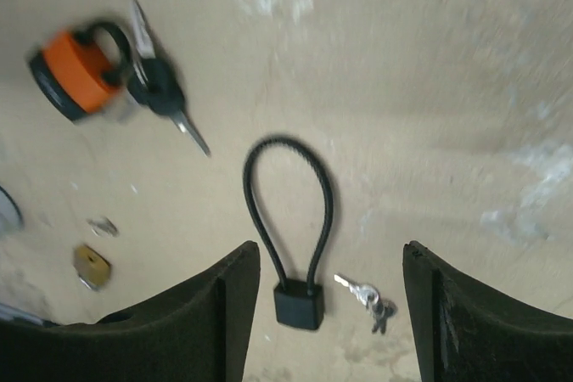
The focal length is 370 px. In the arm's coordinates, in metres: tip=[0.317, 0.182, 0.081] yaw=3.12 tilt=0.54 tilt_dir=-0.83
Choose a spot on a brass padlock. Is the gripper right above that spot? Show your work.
Brass padlock: pixel (92, 266)
Going straight down, the gripper lands at: (380, 179)
Error right in the image ≈ -0.273 m
Error up in the image ≈ -0.131 m
Image right, in the arm's axes = (cos(yaw), sin(yaw)) = (cos(3.12), sin(3.12)) = (-1.000, 0.022)
Image up, in the arm's axes = (-sin(yaw), cos(yaw)) = (-0.022, -1.000)
Move = error right * image right + error up * image up = -0.273 * (-1.000, 0.022) + (-0.131) * (-0.022, -1.000) = (0.276, 0.125) m
Target = tip + move = (0.317, 0.182) + (0.276, 0.125) = (0.593, 0.307) m
Length of the move = sqrt(0.276^2 + 0.125^2) = 0.303 m
Lined up (within 0.02 m)? 0.303 >= 0.02, so no
